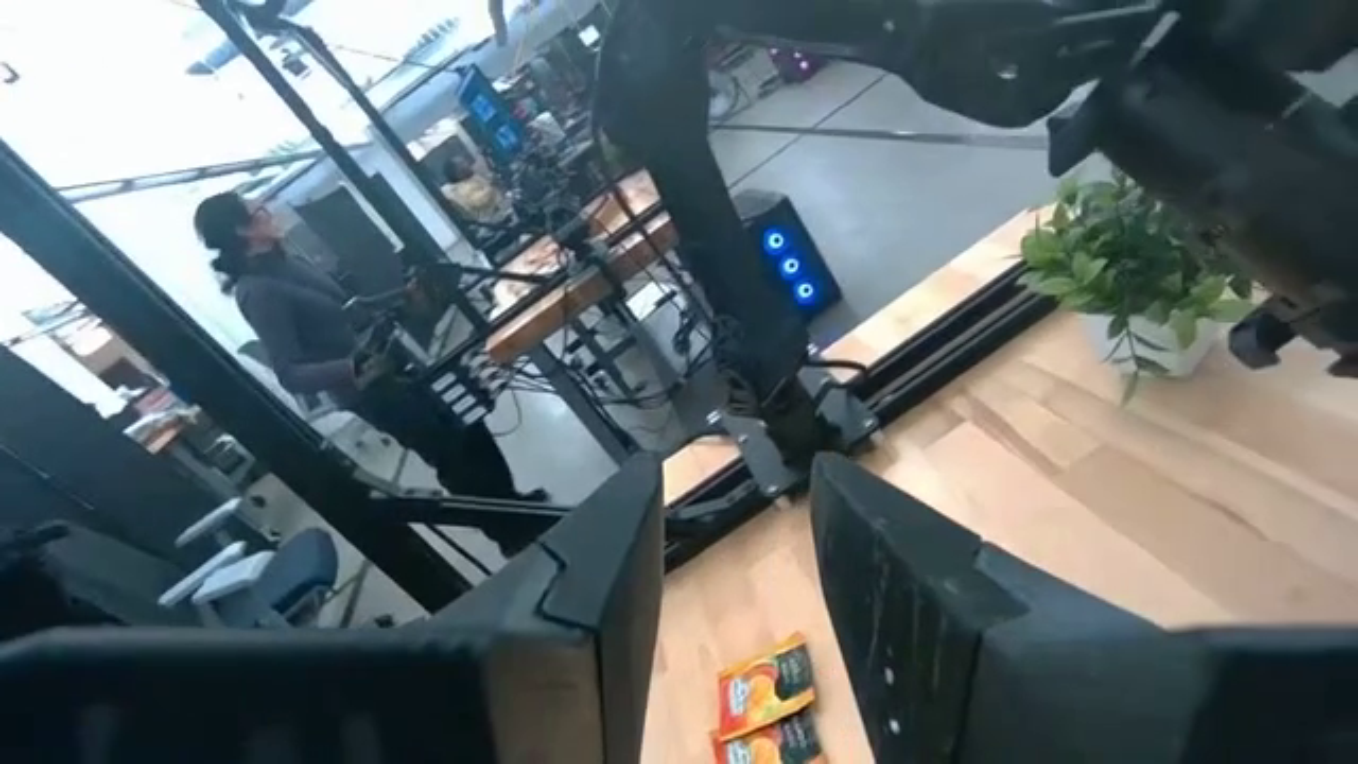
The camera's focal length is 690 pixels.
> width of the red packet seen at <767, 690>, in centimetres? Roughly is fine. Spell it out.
seven centimetres
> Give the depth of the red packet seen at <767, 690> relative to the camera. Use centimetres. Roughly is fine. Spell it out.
forty-nine centimetres
